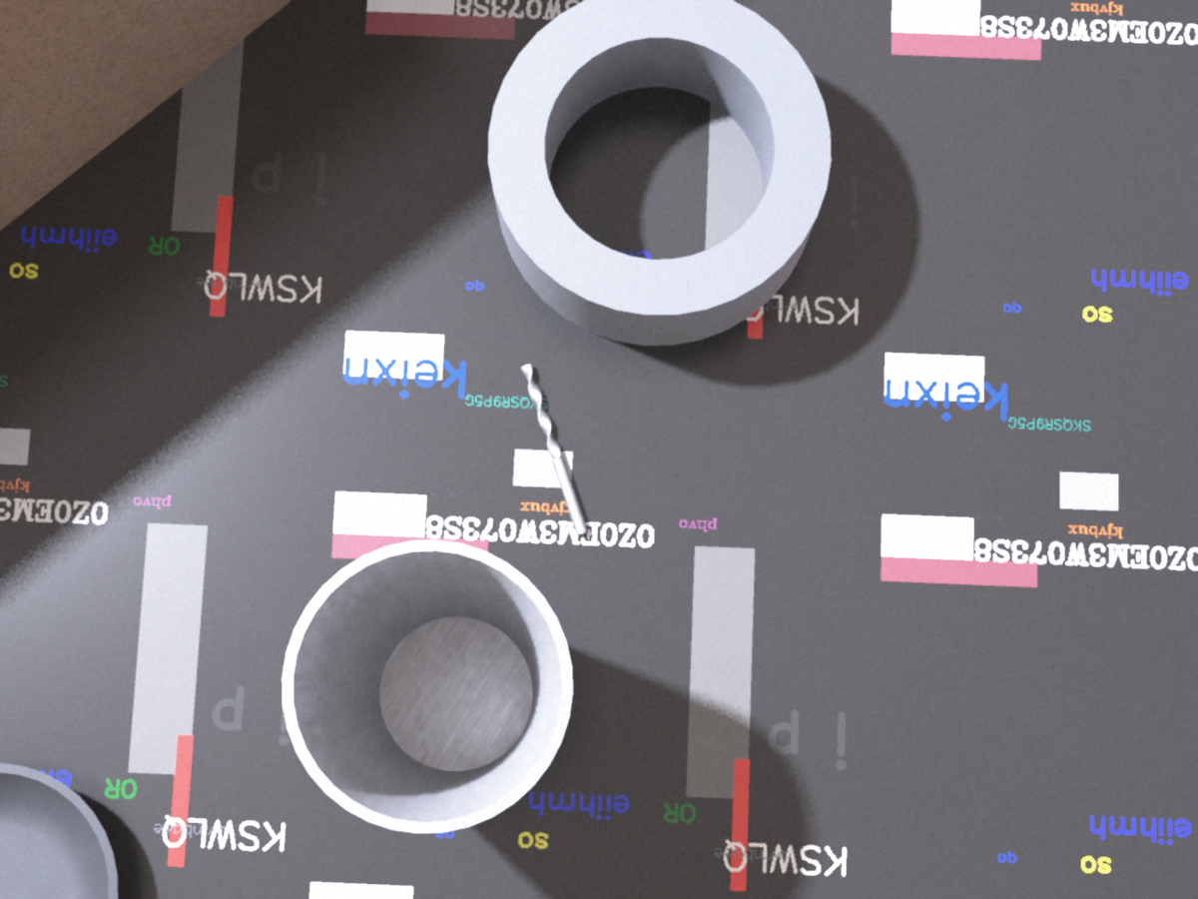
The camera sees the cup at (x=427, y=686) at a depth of 0.635 m.
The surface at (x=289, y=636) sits 0.642 m from the camera.
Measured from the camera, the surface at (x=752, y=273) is 0.611 m away.
